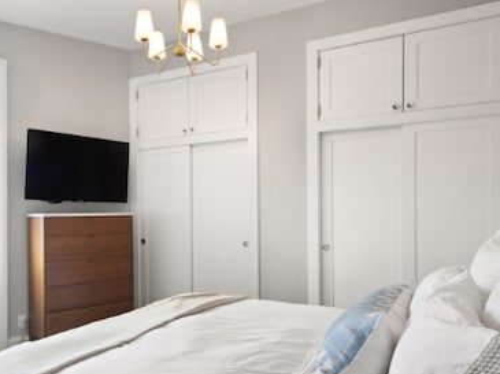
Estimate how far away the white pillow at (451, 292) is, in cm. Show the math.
Edge pixels: (410, 300), (484, 300)
Real size ≈ 21.2 cm
Size in the image = 484 − 410 = 74 px
Focal length ≈ 560 px
Depth = focal length × real size ÷ size in the image = 560 × 21.2 ÷ 74 = 160.4 cm
